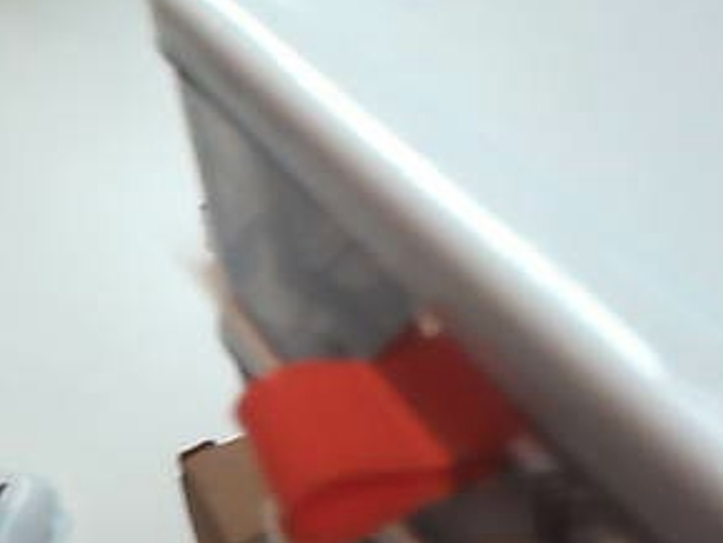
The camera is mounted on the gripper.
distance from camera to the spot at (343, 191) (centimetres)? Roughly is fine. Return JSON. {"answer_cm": 10}
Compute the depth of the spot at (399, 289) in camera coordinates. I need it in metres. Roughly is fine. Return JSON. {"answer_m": 0.11}
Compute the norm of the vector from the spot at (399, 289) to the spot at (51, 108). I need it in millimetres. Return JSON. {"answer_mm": 558}
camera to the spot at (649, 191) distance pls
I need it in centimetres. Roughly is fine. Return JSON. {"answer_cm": 9}
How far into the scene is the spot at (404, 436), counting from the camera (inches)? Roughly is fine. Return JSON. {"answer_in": 4}
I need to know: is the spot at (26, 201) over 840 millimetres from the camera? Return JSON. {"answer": false}
